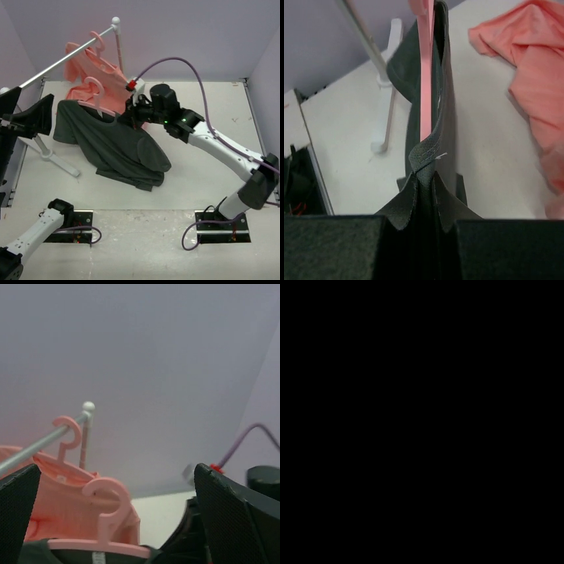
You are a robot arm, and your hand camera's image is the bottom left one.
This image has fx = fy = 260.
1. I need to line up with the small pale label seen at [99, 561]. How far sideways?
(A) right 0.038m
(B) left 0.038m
(B)
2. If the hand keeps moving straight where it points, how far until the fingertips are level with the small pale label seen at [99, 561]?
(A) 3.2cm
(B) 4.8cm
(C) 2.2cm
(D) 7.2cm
(B)
